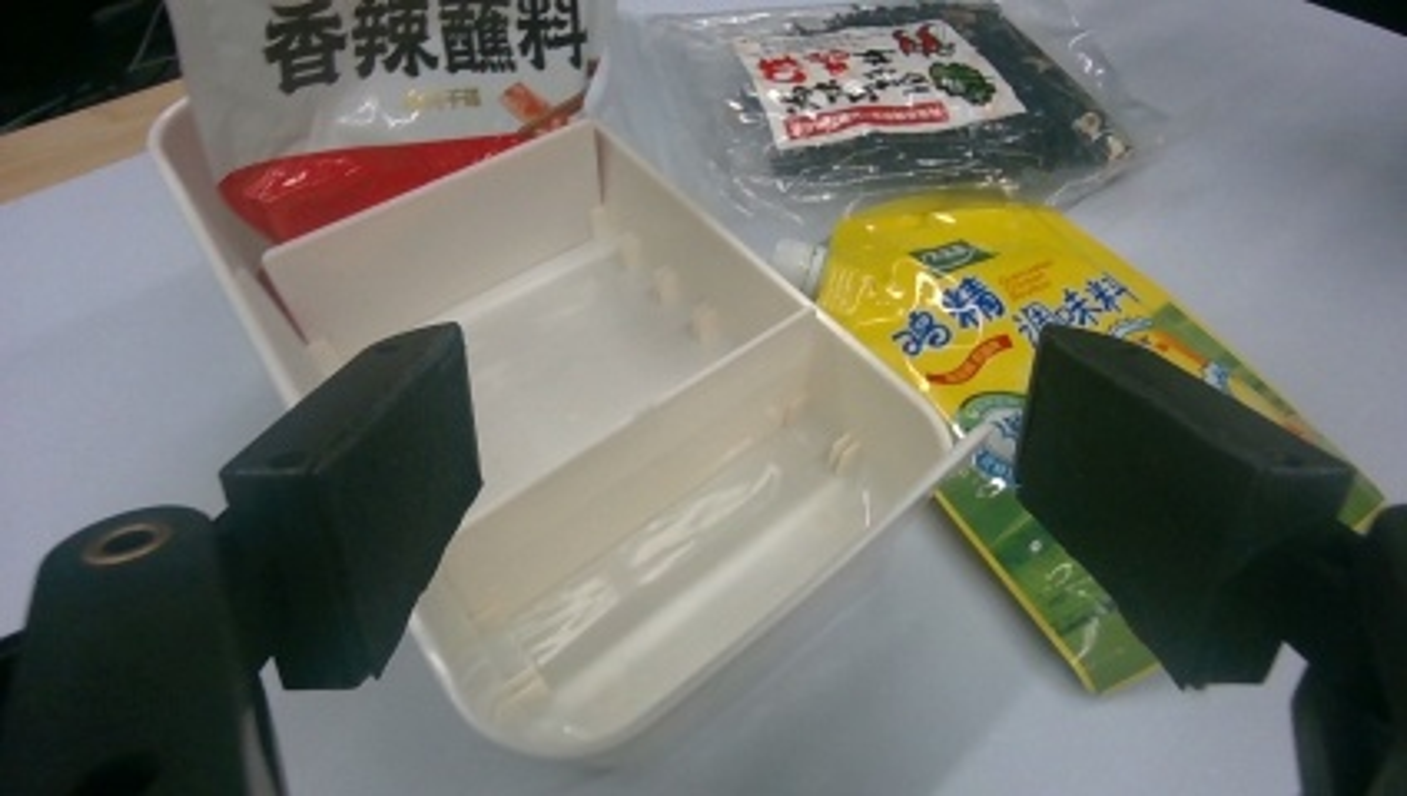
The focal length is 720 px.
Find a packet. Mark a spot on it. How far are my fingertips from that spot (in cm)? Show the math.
Where the fingertips would meet: at (735, 367), depth: about 10.8 cm
Packet: at (360, 94), depth: about 22.7 cm
Ahead = object depth - fingertip depth = 22.7 - 10.8 = 11.9 cm
Right of the fingertips: about -11.4 cm
Down from the fingertips: about -9.2 cm
Total distance = sqrt(ahead^2 + right^2 + down^2) = sqrt(11.9^2 + (-11.4)^2 + (-9.2)^2) = 18.9 cm
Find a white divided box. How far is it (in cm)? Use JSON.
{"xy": [711, 449], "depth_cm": 23.3}
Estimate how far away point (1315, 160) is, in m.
0.375
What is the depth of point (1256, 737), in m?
0.209
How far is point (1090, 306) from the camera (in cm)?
28.2
